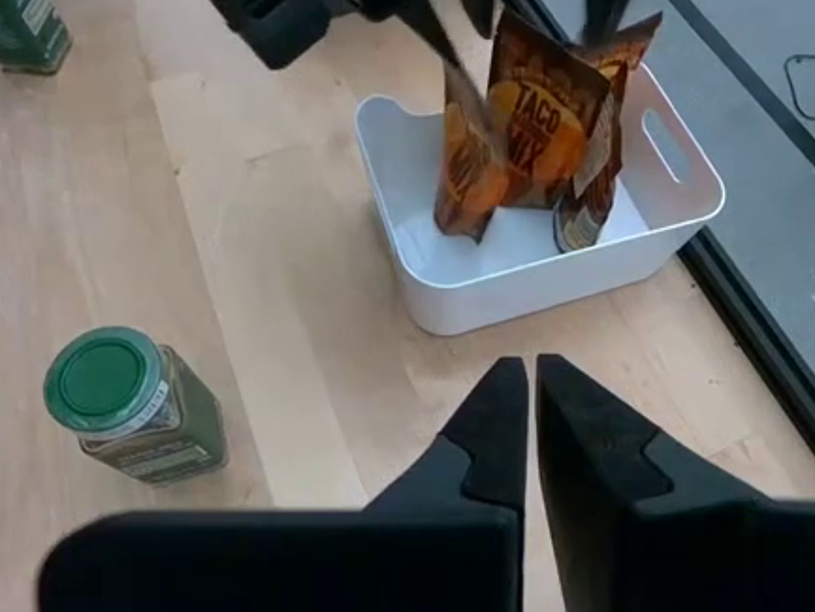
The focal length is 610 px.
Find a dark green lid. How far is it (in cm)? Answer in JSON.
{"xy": [106, 370], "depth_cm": 24.7}
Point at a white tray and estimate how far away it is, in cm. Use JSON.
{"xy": [473, 285], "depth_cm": 32.2}
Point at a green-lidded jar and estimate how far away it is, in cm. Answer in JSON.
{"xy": [130, 398], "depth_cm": 24.2}
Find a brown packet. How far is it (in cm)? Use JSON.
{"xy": [473, 181], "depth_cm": 36.6}
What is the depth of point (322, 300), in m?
0.39
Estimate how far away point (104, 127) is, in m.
0.44
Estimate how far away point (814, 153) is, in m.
1.67
